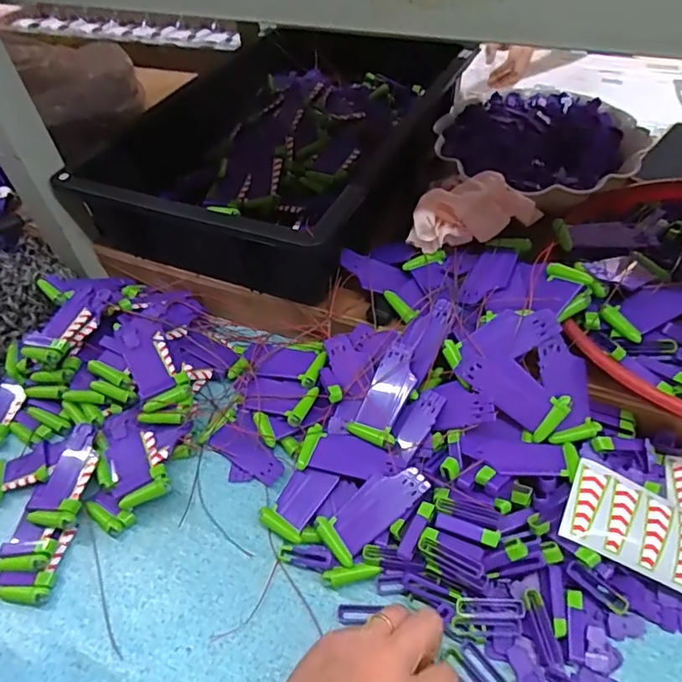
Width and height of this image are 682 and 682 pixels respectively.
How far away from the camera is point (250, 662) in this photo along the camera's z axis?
0.38 m

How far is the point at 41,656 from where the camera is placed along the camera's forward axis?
1.285 feet

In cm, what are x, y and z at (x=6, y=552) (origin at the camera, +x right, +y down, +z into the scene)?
(-26.9, 17.0, 43.2)

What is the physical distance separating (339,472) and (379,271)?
0.19m

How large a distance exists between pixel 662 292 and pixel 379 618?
340 millimetres

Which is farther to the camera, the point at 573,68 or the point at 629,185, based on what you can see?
the point at 573,68

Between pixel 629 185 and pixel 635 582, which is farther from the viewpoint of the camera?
pixel 629 185

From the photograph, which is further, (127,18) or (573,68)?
(127,18)

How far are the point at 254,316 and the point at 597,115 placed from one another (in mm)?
455

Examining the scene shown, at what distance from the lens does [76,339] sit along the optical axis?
0.51 metres

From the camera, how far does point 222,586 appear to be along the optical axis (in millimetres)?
415

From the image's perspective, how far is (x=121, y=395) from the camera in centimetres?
49.3

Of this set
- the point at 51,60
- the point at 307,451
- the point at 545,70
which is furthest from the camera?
the point at 545,70

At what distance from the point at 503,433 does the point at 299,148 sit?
40.0cm

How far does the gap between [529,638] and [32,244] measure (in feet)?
2.11

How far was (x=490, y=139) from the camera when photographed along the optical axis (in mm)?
579

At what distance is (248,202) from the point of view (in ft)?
2.00

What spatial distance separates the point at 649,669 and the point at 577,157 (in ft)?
1.55

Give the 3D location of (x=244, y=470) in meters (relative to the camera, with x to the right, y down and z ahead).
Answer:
(-0.085, 0.114, 0.473)

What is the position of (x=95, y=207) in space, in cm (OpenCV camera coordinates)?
(-26.9, -14.7, 59.0)

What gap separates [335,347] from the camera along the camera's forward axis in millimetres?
496

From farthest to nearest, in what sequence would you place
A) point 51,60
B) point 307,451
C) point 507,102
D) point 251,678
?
1. point 51,60
2. point 507,102
3. point 307,451
4. point 251,678

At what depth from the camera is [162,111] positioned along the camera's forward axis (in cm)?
62.0
